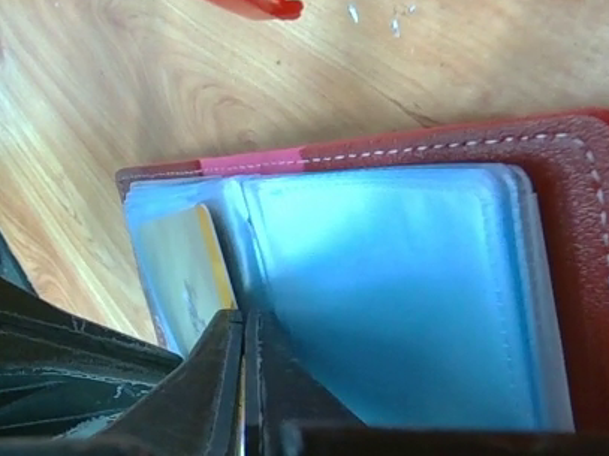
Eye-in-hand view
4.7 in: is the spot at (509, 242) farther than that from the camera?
Nope.
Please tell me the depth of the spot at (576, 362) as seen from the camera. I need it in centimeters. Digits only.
10
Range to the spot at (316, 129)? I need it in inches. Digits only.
6
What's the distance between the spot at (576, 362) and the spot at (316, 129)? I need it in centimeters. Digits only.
7
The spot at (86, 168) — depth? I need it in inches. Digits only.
9
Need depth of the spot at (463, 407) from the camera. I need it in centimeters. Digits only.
11
